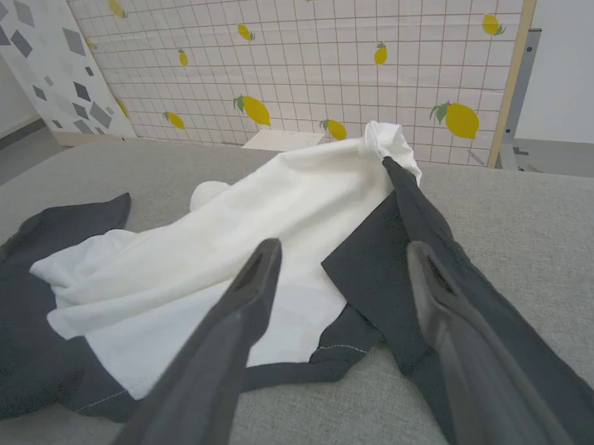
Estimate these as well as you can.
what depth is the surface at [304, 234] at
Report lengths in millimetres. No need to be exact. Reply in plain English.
Relative to the camera, the surface at [304, 234] sits at a depth of 255 millimeters.

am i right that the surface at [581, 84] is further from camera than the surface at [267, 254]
yes

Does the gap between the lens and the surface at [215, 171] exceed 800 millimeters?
no

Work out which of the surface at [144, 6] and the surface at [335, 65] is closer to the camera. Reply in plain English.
Of the surface at [144, 6] and the surface at [335, 65], the lower depth value goes to the surface at [335, 65].

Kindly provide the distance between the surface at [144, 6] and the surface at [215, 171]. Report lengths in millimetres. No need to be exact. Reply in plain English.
The direct distance between the surface at [144, 6] and the surface at [215, 171] works out to 824 millimeters.

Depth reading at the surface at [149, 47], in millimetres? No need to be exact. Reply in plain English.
In this image, the depth of the surface at [149, 47] is roughly 1018 millimeters.

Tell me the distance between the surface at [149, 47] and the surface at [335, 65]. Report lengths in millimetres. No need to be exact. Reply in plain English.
The surface at [335, 65] lies at a distance from the surface at [149, 47] of about 603 millimeters.

